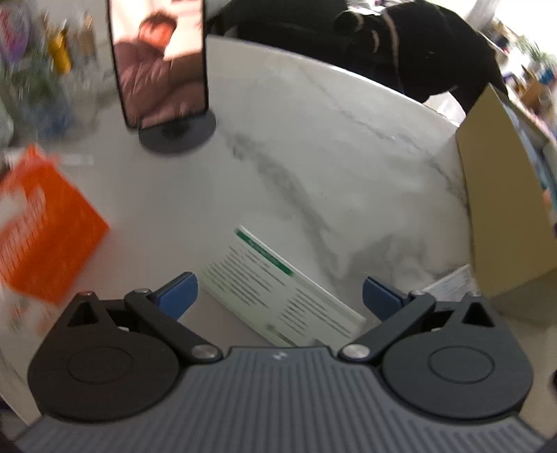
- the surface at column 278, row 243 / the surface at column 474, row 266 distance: 22.2cm
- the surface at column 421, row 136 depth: 31.3cm
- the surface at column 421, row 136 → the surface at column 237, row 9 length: 82.2cm
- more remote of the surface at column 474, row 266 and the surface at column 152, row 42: The surface at column 474, row 266
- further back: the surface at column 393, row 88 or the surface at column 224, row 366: The surface at column 393, row 88
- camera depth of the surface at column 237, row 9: 70.2cm
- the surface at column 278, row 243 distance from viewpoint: 20.7cm
